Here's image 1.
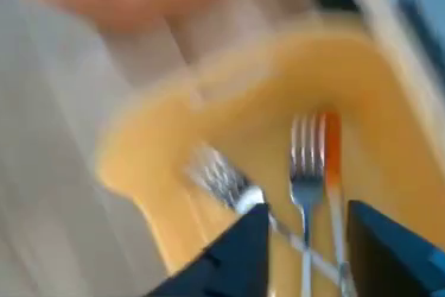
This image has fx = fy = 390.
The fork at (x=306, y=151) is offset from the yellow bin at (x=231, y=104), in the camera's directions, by 45 millimeters to the right, 26 millimeters down and 14 millimeters forward.
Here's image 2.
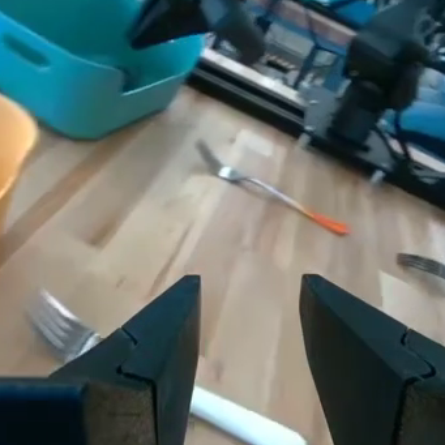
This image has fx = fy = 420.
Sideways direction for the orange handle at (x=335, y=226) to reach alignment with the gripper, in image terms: left.
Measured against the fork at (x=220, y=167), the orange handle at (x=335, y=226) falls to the right in the image.
